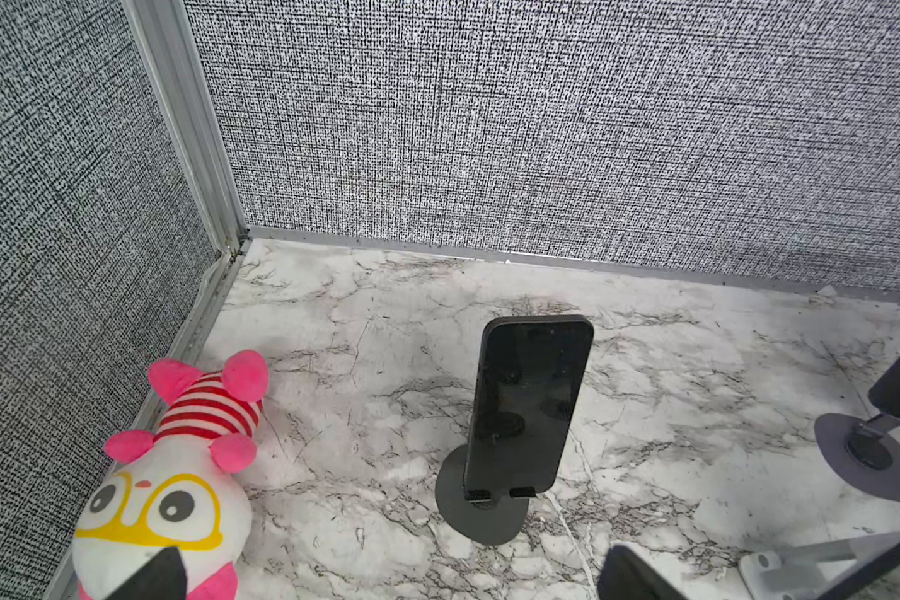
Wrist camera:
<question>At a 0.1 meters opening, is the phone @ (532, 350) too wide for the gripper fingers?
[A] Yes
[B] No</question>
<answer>B</answer>
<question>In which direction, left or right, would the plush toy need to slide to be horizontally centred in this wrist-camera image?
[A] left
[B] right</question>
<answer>B</answer>
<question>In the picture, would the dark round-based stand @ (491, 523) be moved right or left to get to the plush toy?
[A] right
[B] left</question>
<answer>B</answer>
